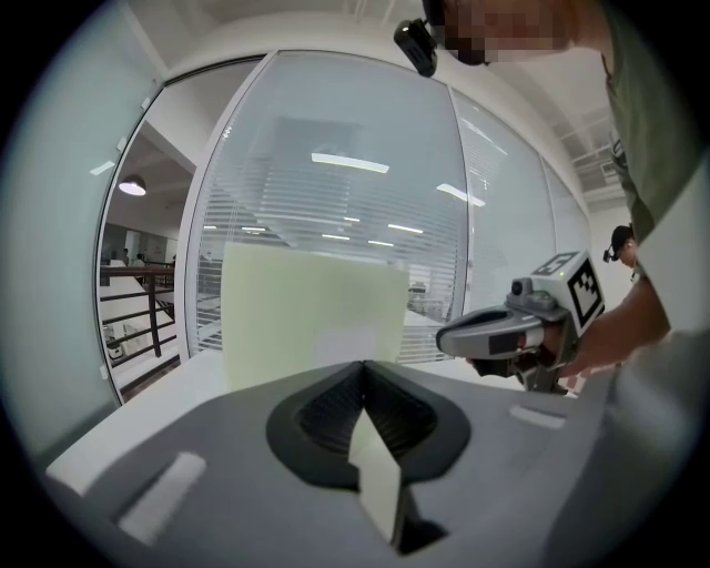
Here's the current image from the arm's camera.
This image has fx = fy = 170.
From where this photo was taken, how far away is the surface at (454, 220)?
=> Estimated at 23.1 inches.
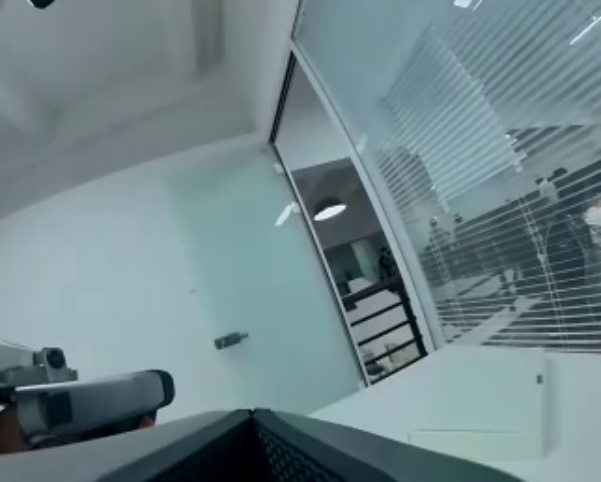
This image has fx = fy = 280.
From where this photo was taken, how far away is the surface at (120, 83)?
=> Estimated at 80.4 inches.
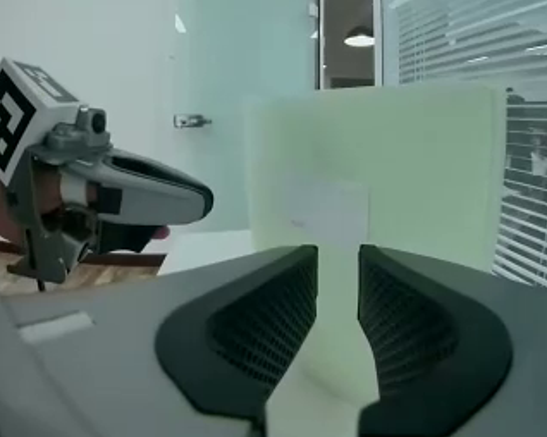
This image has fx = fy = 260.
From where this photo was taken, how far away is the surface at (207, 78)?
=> Estimated at 55.4 inches.
